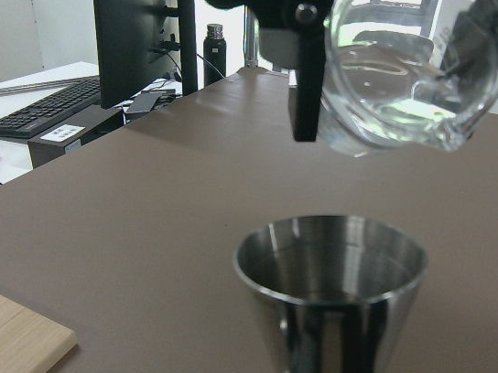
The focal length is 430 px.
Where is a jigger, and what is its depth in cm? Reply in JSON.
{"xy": [333, 280], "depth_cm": 16.2}
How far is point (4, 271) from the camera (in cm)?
48.4
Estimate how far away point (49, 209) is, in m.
0.60
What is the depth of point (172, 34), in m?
1.14
